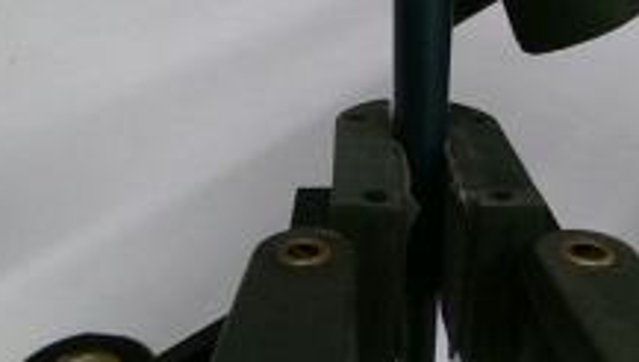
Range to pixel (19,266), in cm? 18.6
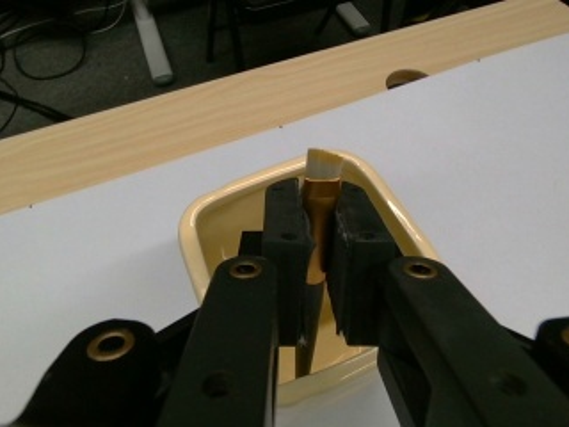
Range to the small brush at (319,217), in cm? 10.2
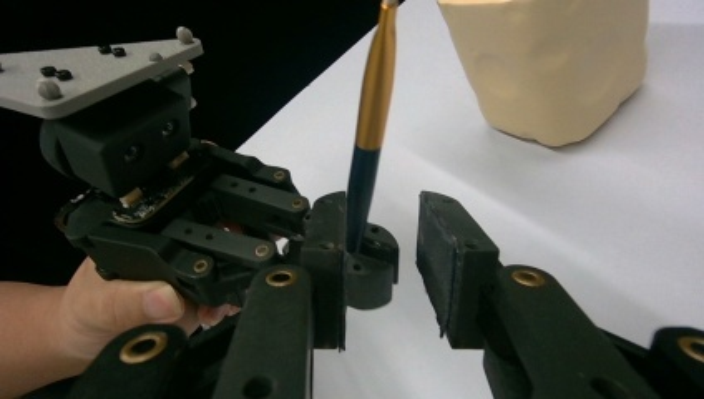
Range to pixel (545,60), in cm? 18.5
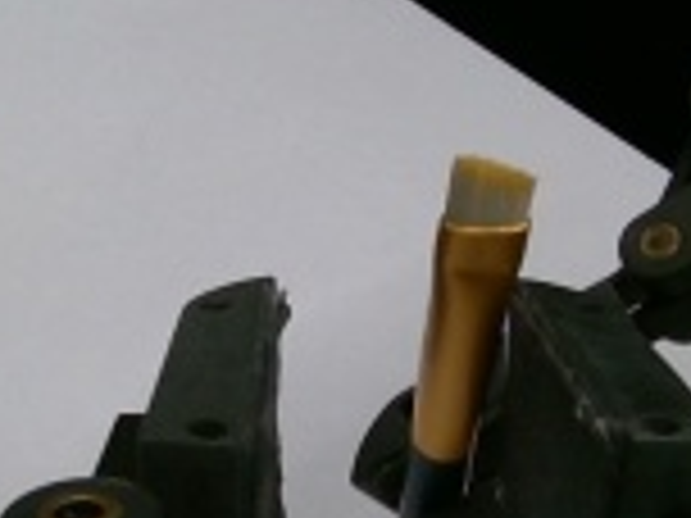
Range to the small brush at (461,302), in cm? 8.9
